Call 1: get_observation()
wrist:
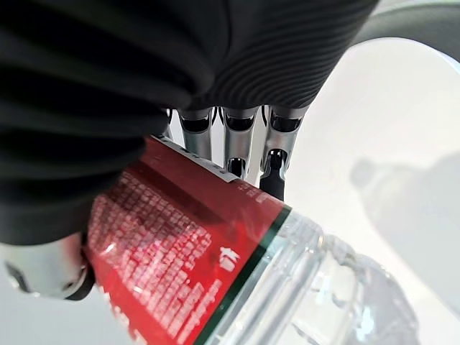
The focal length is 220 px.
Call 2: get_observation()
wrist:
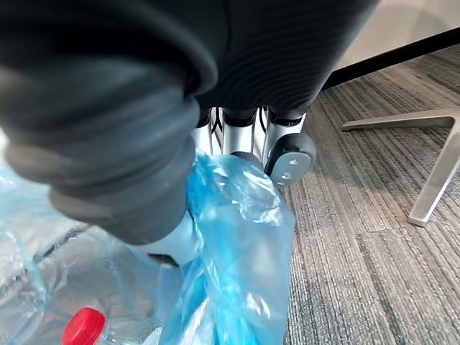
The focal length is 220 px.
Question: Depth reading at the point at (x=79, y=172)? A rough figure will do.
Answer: about 49mm

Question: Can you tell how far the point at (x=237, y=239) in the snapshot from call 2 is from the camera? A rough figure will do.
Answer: about 94mm

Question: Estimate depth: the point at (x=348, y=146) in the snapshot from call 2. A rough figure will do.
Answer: about 513mm

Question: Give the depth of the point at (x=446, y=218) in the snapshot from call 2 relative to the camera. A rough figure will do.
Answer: about 314mm

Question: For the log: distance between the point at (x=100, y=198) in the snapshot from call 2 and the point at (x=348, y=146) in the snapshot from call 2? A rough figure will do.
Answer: about 571mm

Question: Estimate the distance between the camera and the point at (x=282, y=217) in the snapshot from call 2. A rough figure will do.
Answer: about 101mm

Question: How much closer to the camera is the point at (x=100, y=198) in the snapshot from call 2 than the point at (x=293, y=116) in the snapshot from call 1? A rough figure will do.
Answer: 51mm

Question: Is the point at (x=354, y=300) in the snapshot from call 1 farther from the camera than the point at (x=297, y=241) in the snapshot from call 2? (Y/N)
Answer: N

